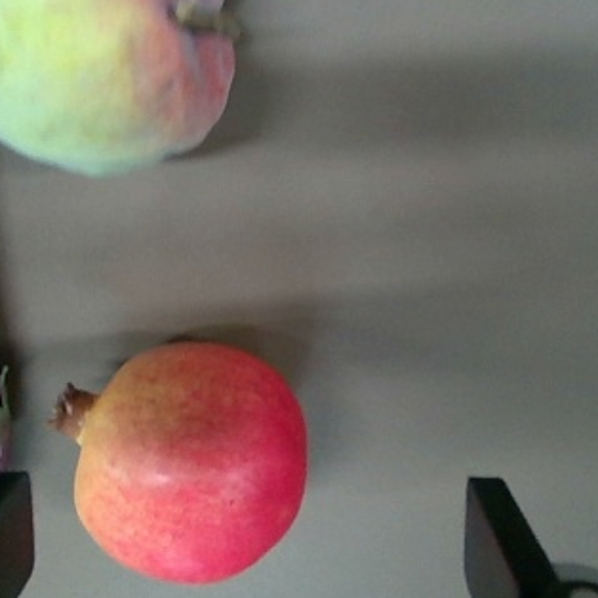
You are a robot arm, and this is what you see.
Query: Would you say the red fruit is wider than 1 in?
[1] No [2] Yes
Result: 2
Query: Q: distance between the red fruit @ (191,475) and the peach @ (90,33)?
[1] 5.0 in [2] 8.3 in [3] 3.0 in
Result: 1
